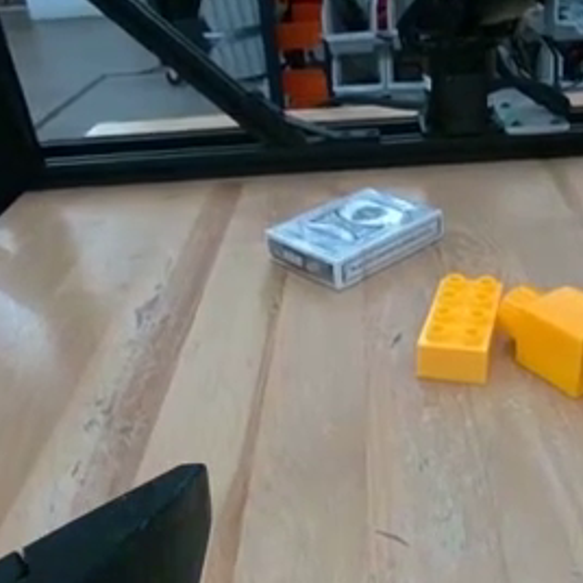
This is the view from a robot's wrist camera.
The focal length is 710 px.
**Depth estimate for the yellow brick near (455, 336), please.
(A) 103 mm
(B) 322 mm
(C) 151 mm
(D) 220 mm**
B

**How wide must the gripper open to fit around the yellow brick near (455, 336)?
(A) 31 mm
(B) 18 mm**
A

